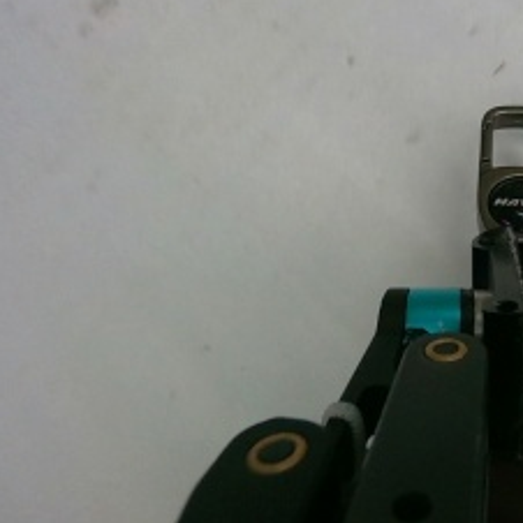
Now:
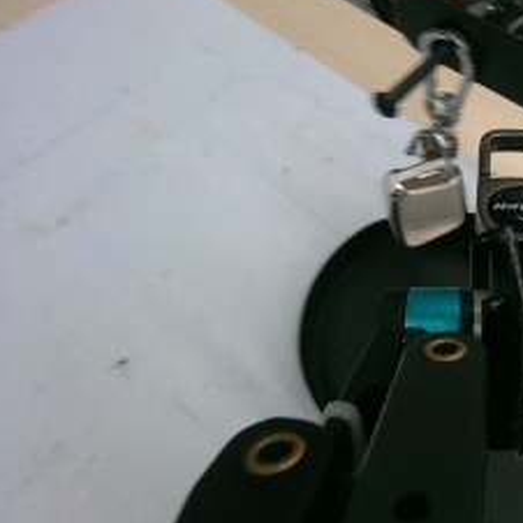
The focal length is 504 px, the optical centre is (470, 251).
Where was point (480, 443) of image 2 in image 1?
on the gripper
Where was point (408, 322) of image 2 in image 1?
on the gripper
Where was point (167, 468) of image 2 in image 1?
out of view
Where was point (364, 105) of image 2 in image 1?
out of view
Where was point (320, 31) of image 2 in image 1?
out of view
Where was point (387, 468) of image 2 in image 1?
on the gripper
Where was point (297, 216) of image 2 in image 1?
out of view
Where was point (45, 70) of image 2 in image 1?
out of view
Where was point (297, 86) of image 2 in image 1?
out of view
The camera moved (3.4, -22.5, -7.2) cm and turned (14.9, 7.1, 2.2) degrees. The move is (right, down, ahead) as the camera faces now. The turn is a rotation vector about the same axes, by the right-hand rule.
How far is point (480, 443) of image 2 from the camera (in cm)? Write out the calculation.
Same point in image 1: it moves with the camera, so can't triangulate
Estimated depth ≈ 5.5 cm
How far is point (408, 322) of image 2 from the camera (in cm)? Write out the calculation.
Same point in image 1: it moves with the camera, so can't triangulate
Estimated depth ≈ 8.7 cm
